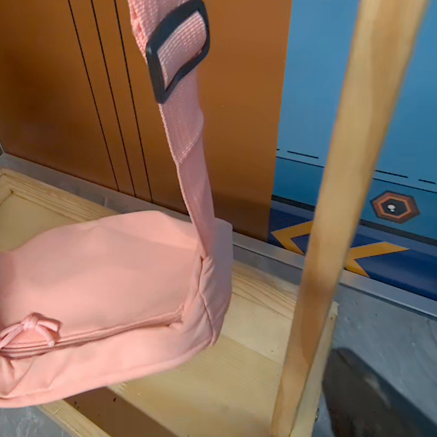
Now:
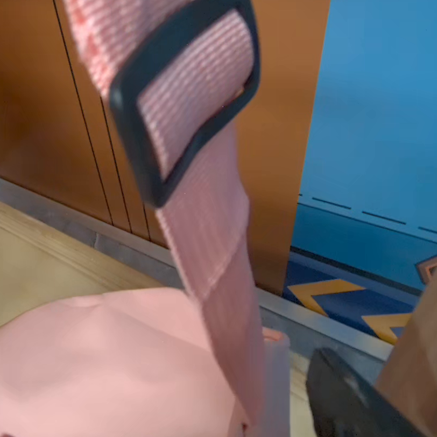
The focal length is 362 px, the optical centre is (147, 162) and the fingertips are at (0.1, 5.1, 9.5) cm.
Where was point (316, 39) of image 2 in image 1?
[283, 20]
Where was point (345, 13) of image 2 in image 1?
out of view
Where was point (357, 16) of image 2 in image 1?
out of view
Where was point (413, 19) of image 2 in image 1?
[356, 0]
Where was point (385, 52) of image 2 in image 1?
[337, 27]
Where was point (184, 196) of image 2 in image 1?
[172, 103]
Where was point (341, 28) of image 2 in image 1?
[302, 10]
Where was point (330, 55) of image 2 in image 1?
[296, 33]
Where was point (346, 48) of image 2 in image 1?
[307, 25]
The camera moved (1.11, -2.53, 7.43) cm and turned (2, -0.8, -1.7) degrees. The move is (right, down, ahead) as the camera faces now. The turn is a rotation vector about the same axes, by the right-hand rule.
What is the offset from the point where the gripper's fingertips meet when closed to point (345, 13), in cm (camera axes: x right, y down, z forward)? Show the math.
In image 1: out of view, so can't triangulate
Depth by eye ≈ 25.9 cm
Right of the camera ≈ 14.2 cm
Down from the camera ≈ -9.9 cm
Offset = (right, down, depth) - fingertips = (14.2, -9.9, 25.9) - (0.1, 5.1, 9.5) = (14.1, -15.0, 16.4) cm
Would closing now pinch that exact spot? no
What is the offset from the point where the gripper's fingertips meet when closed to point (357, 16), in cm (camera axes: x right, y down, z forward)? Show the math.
In image 1: out of view, so can't triangulate
Depth by eye ≈ 25.7 cm
Right of the camera ≈ 15.0 cm
Down from the camera ≈ -9.7 cm
Offset = (right, down, depth) - fingertips = (15.0, -9.7, 25.7) - (0.1, 5.1, 9.5) = (14.9, -14.8, 16.2) cm
Would closing now pinch that exact spot? no
